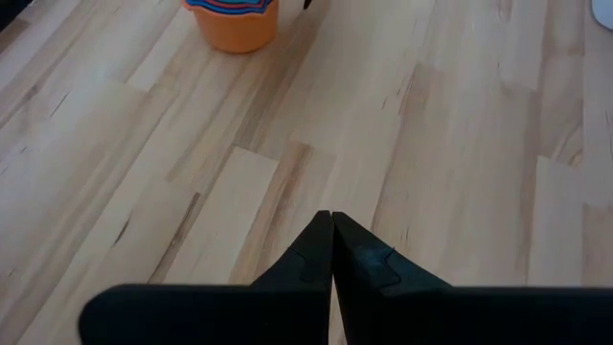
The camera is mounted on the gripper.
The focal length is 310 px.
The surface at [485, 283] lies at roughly 255 mm from the camera.
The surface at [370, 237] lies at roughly 84 mm from the camera.
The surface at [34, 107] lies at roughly 269 mm from the camera.
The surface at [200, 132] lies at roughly 277 mm from the camera.
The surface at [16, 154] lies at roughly 254 mm from the camera.
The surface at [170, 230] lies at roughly 245 mm from the camera.
